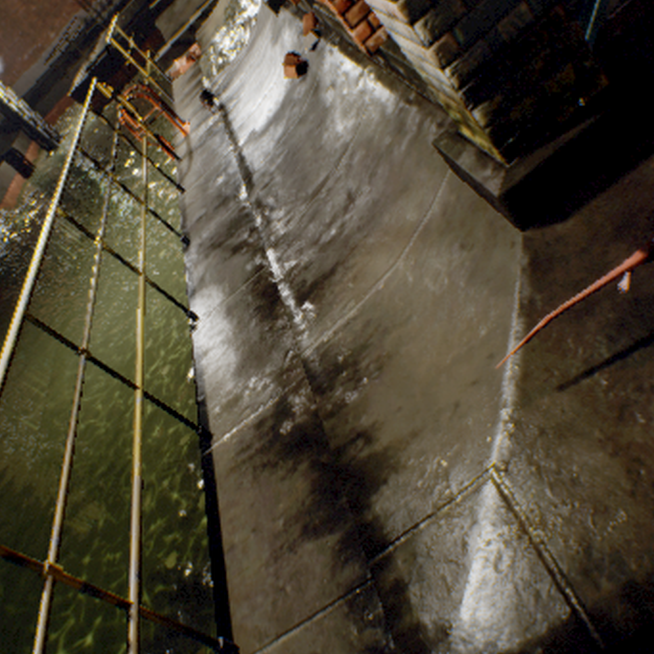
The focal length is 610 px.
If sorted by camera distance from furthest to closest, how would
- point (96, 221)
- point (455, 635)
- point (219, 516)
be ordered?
point (96, 221) → point (219, 516) → point (455, 635)

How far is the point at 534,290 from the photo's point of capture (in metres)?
2.29

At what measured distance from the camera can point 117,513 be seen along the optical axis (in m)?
13.4

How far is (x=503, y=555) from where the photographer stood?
6.56 ft

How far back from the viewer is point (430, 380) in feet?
8.38

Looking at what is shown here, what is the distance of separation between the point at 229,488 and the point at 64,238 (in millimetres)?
24572

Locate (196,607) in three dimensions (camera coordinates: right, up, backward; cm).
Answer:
(-230, -482, -1054)

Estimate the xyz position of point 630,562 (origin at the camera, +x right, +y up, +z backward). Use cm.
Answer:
(81, -64, -179)

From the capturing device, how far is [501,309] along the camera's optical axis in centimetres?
237

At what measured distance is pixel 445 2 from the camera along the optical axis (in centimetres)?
191

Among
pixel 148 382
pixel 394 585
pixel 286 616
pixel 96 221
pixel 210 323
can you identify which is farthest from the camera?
pixel 96 221

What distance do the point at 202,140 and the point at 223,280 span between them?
3.25 meters

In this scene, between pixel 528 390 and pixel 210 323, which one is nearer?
pixel 528 390

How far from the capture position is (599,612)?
177 cm

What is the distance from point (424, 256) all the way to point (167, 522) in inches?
430

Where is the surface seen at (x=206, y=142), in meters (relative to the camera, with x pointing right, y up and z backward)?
(-1.45, 2.17, -7.06)

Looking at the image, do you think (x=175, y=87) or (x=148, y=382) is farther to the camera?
(x=148, y=382)

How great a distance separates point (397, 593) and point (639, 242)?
1.44m

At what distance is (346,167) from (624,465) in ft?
8.51

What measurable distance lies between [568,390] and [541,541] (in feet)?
1.63

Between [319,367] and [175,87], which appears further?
[175,87]

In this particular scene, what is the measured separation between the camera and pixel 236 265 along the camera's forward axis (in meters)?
4.66

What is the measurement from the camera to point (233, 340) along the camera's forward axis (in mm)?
4052
